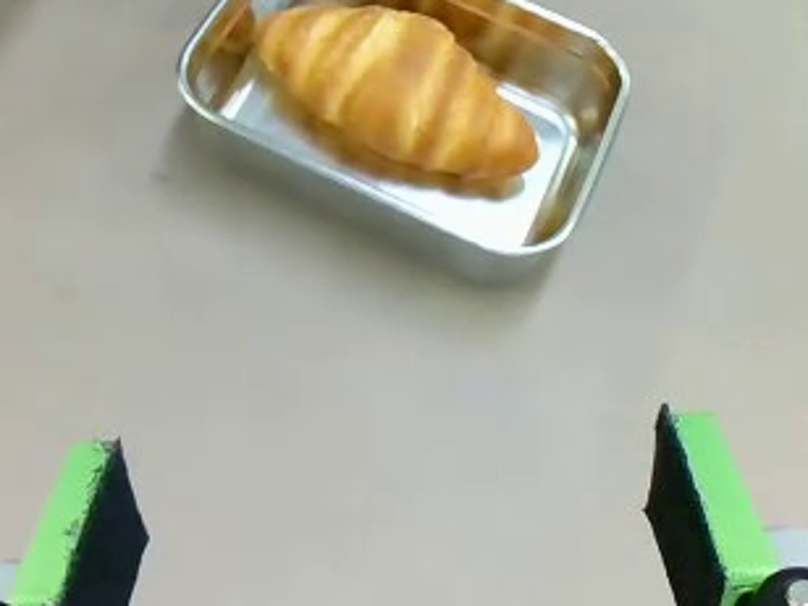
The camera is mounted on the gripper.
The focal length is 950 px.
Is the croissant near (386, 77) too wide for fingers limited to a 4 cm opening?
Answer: yes
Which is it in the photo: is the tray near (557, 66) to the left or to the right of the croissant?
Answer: right
